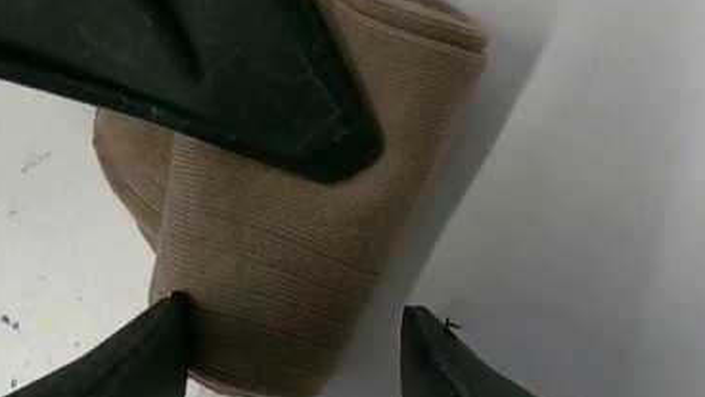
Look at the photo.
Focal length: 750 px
Approach-axis distance from fingertips to the tan-brown knit sock at (278, 256), please. Use inches.
Answer: 0.3 in
